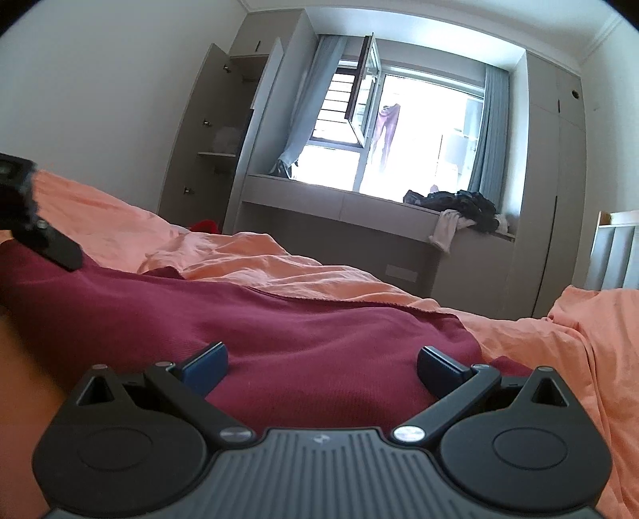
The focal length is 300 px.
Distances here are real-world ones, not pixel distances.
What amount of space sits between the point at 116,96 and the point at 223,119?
1078 mm

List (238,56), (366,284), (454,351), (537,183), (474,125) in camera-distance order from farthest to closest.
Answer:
(474,125), (238,56), (537,183), (366,284), (454,351)

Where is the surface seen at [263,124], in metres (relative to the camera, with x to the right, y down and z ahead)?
(-0.406, -1.069, 1.831)

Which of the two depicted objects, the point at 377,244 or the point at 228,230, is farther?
the point at 377,244

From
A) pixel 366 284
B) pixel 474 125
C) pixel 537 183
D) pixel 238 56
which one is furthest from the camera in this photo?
pixel 474 125

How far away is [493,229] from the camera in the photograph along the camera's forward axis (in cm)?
157.2

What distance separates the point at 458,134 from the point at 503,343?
8.624ft

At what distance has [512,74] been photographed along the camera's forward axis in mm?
1681

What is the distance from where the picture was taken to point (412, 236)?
5.612 feet

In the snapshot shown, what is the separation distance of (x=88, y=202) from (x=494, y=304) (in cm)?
201.8

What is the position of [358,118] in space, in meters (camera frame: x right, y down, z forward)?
(0.276, -1.232, 2.035)

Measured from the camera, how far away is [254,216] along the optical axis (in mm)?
2098

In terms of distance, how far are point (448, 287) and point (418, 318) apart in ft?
5.129

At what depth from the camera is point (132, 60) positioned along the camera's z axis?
1082mm

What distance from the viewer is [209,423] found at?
0.061 meters

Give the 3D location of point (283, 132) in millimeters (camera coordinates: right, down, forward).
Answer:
(-312, -1166, 2158)

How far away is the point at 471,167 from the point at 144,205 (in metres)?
2.444

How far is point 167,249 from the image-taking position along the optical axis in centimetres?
60.9

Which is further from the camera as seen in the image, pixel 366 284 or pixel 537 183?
pixel 537 183

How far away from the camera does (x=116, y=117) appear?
1192 mm

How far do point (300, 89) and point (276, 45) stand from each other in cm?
63.6

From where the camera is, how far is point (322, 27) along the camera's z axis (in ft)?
6.312
